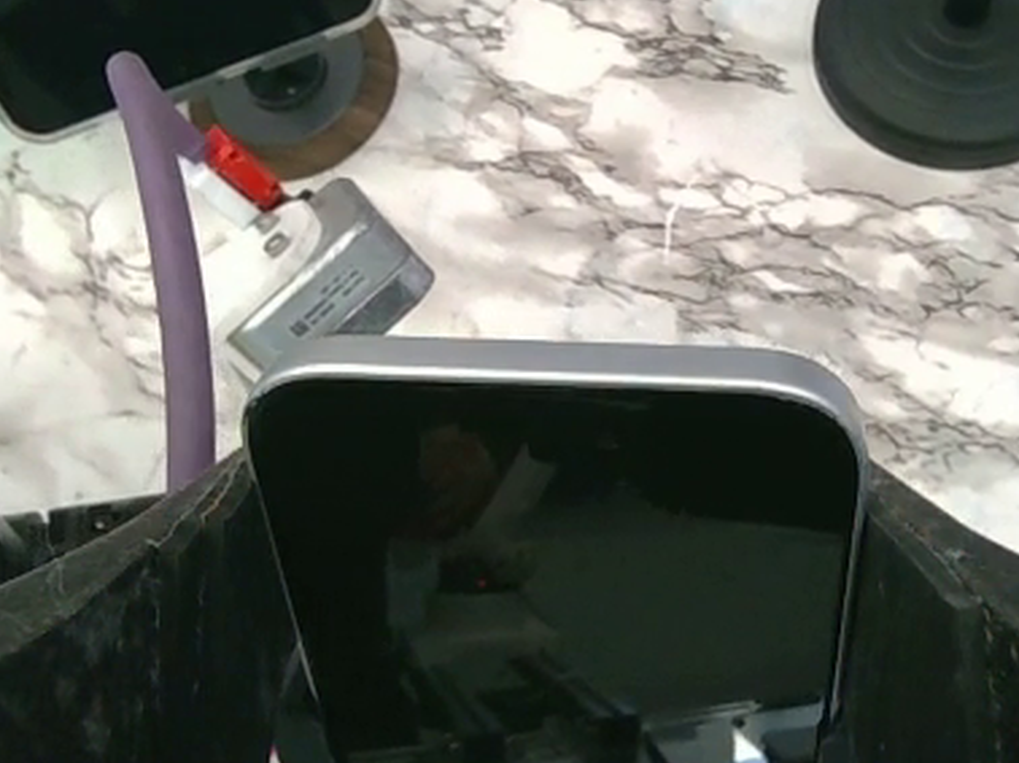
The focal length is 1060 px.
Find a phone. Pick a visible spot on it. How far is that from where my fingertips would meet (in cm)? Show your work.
Where the fingertips would meet: at (559, 475), depth ≈ 14.9 cm
Phone: at (553, 626), depth ≈ 12.8 cm
Ahead = object depth - fingertip depth = 12.8 - 14.9 = -2.1 cm
Right of the fingertips ≈ 0.0 cm
Down from the fingertips ≈ 1.6 cm
Straight-line distance = sqrt(ahead^2 + right^2 + down^2) = sqrt((-2.1)^2 + 0.0^2 + 1.6^2) = 2.6 cm
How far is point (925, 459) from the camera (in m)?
0.37
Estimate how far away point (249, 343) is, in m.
0.23
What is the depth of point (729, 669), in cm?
12.9
